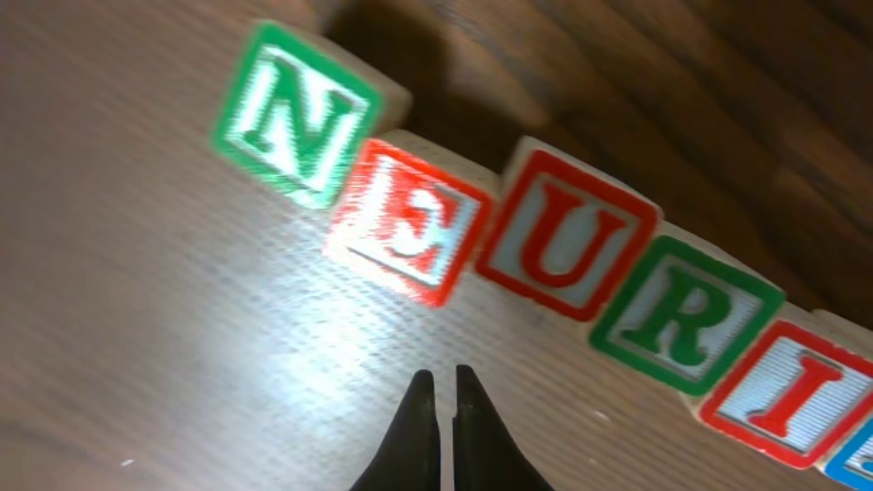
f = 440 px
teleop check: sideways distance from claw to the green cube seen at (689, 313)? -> right by 2.1 in
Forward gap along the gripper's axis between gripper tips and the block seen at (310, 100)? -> approximately 0.8 in
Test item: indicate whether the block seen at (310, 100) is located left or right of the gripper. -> left
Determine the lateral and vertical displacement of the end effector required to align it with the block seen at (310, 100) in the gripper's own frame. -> left by 1.0 in and up by 2.4 in
